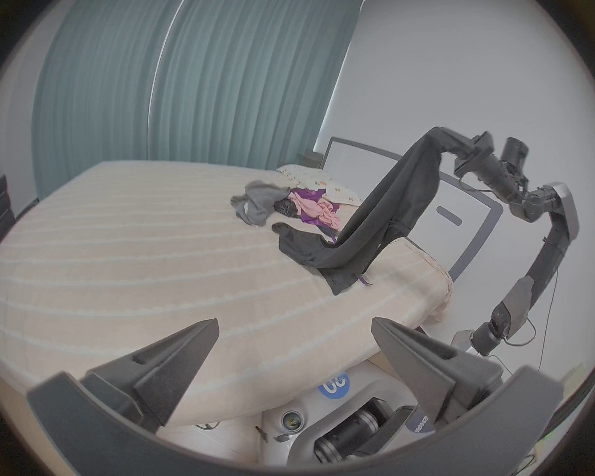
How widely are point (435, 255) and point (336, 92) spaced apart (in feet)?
5.87

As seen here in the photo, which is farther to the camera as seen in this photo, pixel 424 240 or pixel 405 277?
pixel 424 240

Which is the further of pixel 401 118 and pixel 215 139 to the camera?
pixel 215 139

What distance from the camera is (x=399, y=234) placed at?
0.33 meters

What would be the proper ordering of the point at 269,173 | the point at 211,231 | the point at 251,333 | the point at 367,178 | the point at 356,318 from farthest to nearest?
the point at 269,173
the point at 367,178
the point at 211,231
the point at 356,318
the point at 251,333

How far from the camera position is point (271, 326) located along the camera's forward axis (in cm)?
29.6

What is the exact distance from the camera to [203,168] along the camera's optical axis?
40.04 inches

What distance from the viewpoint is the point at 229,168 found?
1183 mm

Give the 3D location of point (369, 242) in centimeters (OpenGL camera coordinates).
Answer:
(16.5, -0.9, -36.5)

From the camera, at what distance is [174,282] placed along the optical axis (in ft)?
0.98

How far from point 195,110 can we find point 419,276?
1.98 metres

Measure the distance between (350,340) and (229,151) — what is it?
1.75 meters

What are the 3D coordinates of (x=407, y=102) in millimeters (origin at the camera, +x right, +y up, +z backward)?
(742, 910, -806)

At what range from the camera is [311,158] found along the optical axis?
1.67m

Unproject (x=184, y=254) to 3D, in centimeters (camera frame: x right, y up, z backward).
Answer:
(-28.4, -4.1, -37.0)

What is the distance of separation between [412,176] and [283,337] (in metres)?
0.40

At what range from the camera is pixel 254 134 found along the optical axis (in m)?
1.47

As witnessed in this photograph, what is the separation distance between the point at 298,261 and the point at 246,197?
37.8 centimetres

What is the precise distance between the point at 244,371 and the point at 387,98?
5.379ft

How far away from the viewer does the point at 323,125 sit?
1636 mm

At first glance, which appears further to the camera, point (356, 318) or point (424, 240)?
point (424, 240)

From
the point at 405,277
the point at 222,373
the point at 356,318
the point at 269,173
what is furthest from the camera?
the point at 269,173

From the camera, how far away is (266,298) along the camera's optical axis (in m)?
0.35
